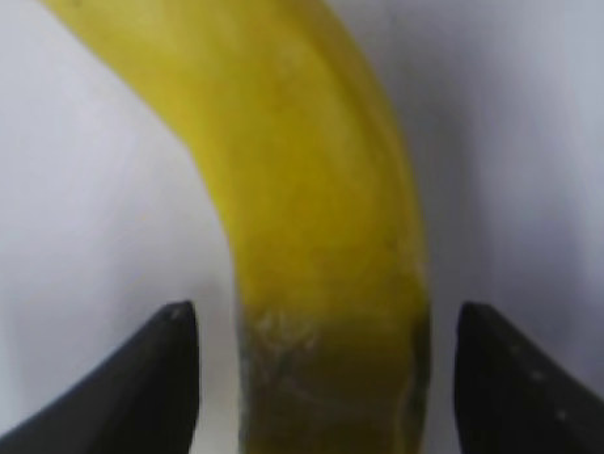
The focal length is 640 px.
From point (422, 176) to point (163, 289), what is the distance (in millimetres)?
62

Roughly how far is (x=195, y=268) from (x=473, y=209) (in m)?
0.061

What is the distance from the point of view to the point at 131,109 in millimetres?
131

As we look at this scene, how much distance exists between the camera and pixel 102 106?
13.1 cm

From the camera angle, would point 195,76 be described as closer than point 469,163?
Yes

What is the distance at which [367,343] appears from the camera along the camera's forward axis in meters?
0.104

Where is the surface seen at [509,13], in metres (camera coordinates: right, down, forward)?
(0.040, -0.041, 0.121)

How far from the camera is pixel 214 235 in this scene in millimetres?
140

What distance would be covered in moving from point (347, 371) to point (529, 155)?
0.198 feet

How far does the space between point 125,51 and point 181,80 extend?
1.1 cm

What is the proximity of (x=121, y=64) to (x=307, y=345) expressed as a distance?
55 mm

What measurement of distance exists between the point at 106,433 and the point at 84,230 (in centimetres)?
7.1

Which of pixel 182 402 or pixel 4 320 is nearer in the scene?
pixel 182 402

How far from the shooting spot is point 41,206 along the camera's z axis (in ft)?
0.457

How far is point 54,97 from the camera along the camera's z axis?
0.131 meters

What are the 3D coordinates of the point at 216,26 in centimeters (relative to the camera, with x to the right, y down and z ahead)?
(-1.3, -3.0, 9.6)

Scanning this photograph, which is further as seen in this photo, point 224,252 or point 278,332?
point 224,252

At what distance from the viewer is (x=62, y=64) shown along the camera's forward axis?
128 mm

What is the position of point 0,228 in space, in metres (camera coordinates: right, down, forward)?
(-0.065, 0.000, 0.141)

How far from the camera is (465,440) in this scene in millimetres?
114

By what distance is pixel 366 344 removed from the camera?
0.104 metres
